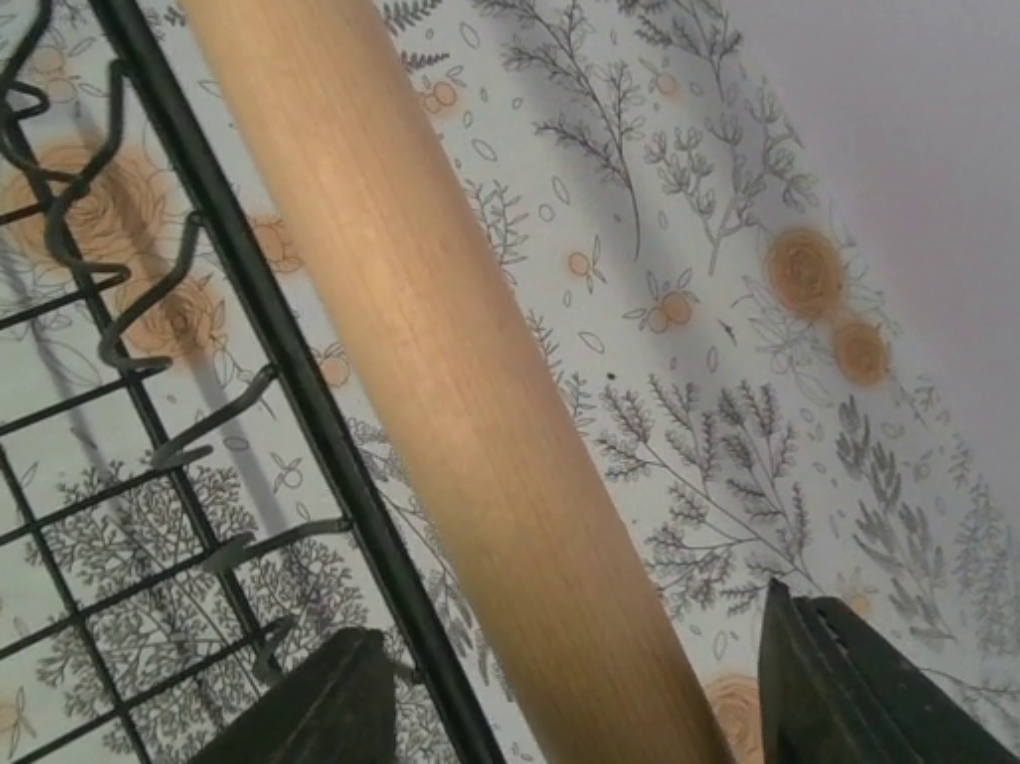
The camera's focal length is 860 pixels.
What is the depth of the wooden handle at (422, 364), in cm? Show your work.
Real span: about 1.7 cm
Endpoints: (367, 391), (521, 317)
Span in the image = sqrt((521 - 367)^2 + (391 - 317)^2) = 171 px
Distance from the camera = focal length * real span / span in the image = 860 * 1.7 / 171 = 8.5 cm
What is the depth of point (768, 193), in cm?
35.4
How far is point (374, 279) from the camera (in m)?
0.082
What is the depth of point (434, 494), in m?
0.085
